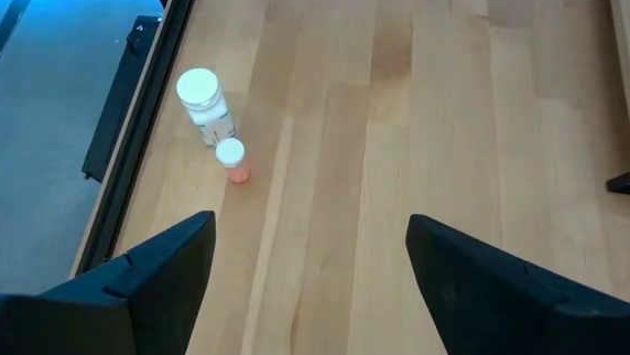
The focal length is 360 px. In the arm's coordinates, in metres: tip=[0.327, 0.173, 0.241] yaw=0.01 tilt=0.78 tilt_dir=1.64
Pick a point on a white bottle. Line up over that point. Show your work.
White bottle: pixel (203, 99)
Spot straight below the gripper: (309, 297)
Offset right in the image: about -0.091 m
Offset up in the image: about 0.164 m
Image right, in the arm's axes = (cos(yaw), sin(yaw)) = (cos(0.01), sin(0.01)) = (1.000, 0.010)
Image up, in the arm's axes = (-sin(yaw), cos(yaw)) = (-0.010, 1.000)
Move = offset right * image right + offset up * image up = -0.091 * (1.000, 0.010) + 0.164 * (-0.010, 1.000) = (-0.093, 0.163) m
Goal = tip + move = (0.327, 0.173) + (-0.093, 0.163) = (0.234, 0.336) m
Length of the move = sqrt((-0.093)^2 + 0.163^2) = 0.188 m
Lined up already (within 0.02 m)? 0.188 >= 0.02, so no
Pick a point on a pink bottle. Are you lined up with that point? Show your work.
Pink bottle: pixel (229, 148)
Spot straight below the gripper: (309, 297)
Offset right in the image: about -0.069 m
Offset up in the image: about 0.125 m
Image right, in the arm's axes = (cos(yaw), sin(yaw)) = (cos(0.01), sin(0.01)) = (1.000, 0.010)
Image up, in the arm's axes = (-sin(yaw), cos(yaw)) = (-0.010, 1.000)
Move = offset right * image right + offset up * image up = -0.069 * (1.000, 0.010) + 0.125 * (-0.010, 1.000) = (-0.070, 0.124) m
Goal = tip + move = (0.327, 0.173) + (-0.070, 0.124) = (0.257, 0.297) m
Length of the move = sqrt((-0.070)^2 + 0.124^2) = 0.142 m
Lined up (within 0.02 m)? 0.142 >= 0.02, so no
